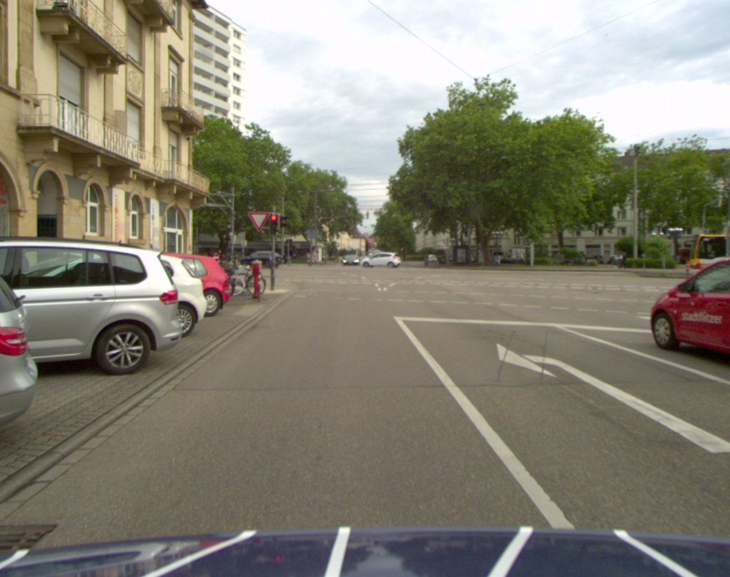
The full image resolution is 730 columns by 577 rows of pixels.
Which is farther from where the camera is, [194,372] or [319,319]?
[319,319]

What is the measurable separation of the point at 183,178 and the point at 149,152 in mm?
2248

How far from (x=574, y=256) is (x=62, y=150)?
216ft

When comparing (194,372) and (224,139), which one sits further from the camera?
(224,139)

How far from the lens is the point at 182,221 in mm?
28422

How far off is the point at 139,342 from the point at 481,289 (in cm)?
1685

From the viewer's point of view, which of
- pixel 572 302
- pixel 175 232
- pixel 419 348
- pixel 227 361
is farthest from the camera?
pixel 175 232

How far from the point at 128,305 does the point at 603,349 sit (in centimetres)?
700

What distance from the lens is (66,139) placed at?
1443 cm

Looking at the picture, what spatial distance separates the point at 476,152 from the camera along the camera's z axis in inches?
2107

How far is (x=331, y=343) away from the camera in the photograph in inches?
393

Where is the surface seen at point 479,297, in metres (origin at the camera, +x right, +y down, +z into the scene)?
(3.82, 0.25, 18.32)

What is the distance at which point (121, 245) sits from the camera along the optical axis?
66.5 feet

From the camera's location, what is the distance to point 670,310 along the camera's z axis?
322 inches

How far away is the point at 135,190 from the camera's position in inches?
842

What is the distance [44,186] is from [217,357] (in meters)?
11.1

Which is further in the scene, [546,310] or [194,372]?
[546,310]

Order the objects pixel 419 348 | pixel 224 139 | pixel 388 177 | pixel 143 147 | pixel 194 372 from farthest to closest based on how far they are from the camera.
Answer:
1. pixel 224 139
2. pixel 388 177
3. pixel 143 147
4. pixel 419 348
5. pixel 194 372

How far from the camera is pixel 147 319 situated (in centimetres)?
669

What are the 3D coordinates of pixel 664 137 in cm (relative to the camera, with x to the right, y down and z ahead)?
(4328, -2213, 7873)

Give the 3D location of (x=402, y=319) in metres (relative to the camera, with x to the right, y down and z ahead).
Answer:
(0.86, 0.70, 12.88)

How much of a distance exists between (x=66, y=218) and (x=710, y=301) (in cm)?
1671

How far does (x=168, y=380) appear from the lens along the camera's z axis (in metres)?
7.08
